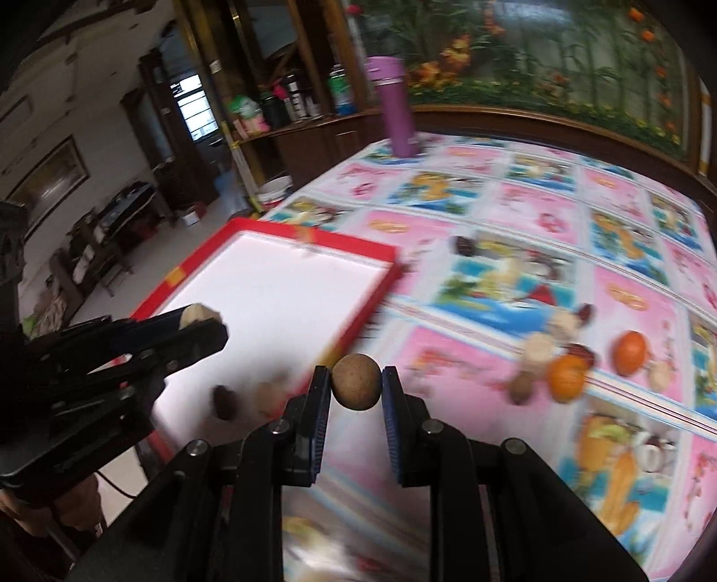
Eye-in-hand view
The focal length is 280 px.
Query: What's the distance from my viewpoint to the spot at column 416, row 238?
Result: Depth: 29.7 centimetres.
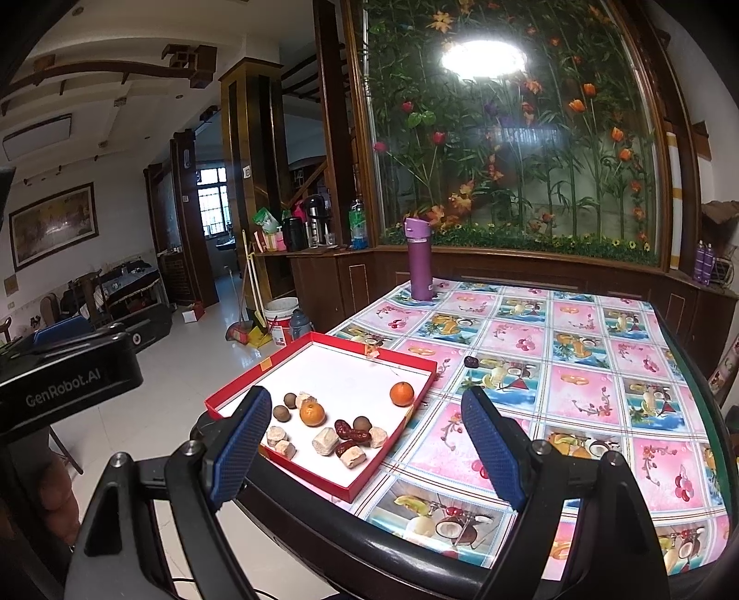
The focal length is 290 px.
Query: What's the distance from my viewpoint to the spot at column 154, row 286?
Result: Depth: 315.8 centimetres.
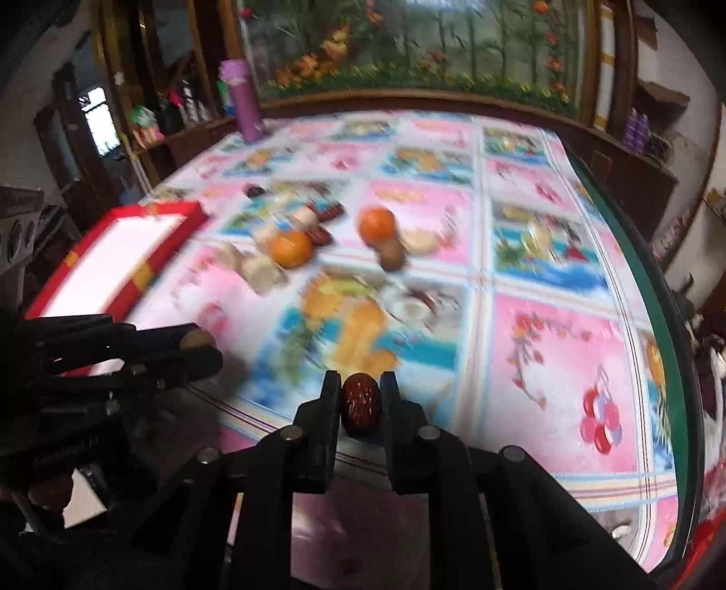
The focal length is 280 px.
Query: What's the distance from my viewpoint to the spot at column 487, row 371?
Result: Depth: 15.3 centimetres.
